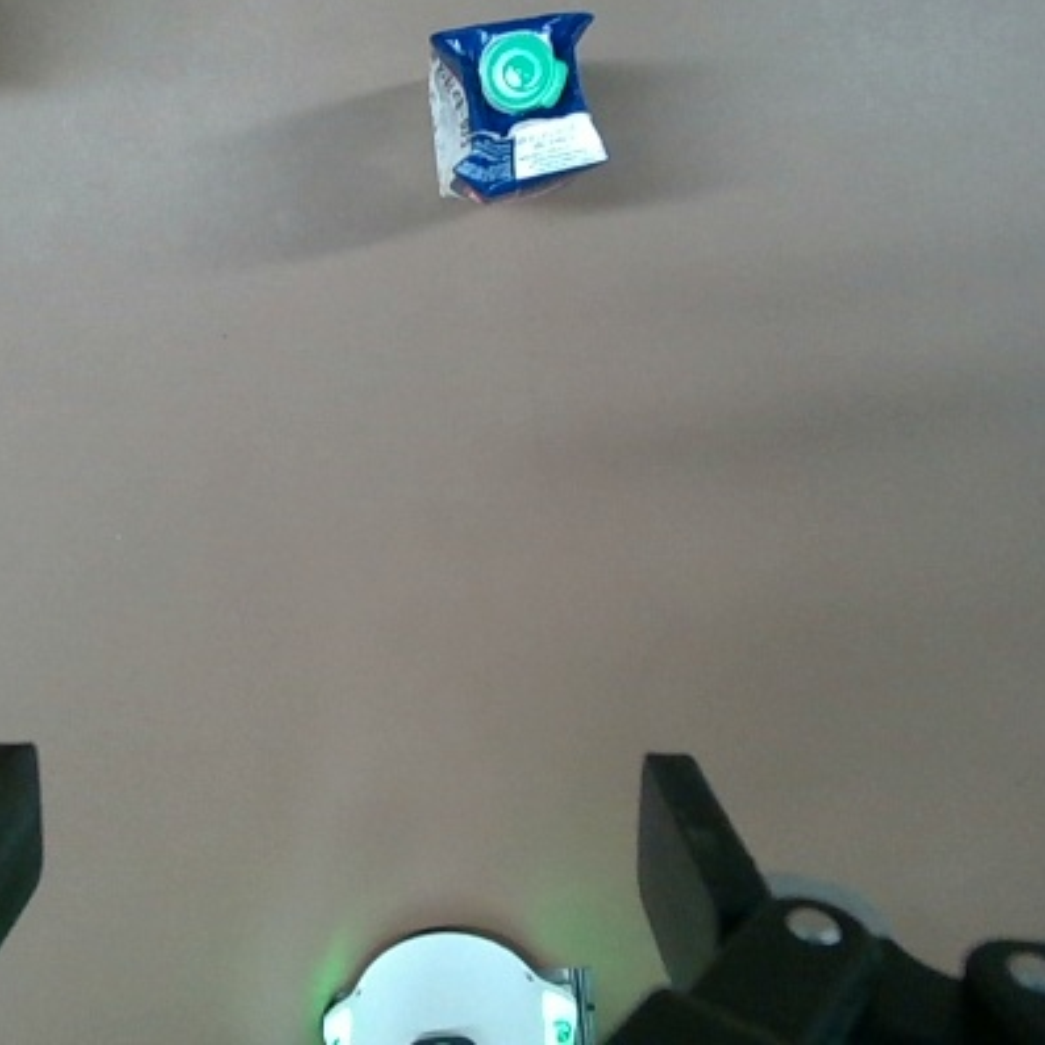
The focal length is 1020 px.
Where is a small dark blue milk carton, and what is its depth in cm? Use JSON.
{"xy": [511, 117], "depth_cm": 42.9}
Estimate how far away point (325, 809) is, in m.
0.724
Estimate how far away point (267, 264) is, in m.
0.639
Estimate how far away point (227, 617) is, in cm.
69.2
